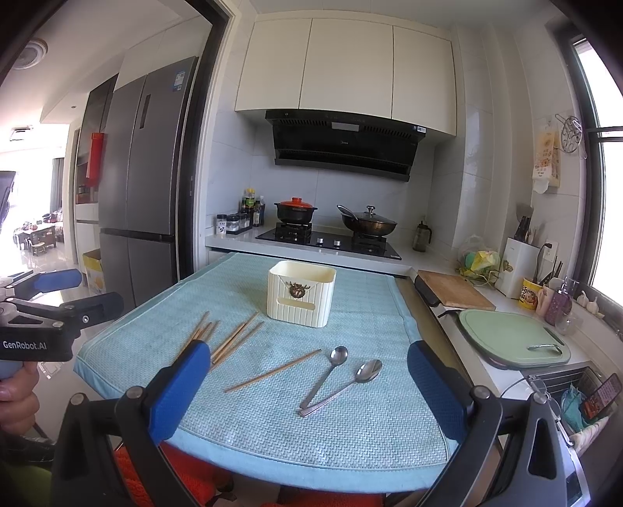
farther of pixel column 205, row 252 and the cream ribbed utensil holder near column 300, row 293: Pixel column 205, row 252.
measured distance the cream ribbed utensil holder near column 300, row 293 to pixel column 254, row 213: 112 cm.
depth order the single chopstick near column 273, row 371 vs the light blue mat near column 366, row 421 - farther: The single chopstick.
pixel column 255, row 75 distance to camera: 104 cm.
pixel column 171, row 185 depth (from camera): 105 cm.
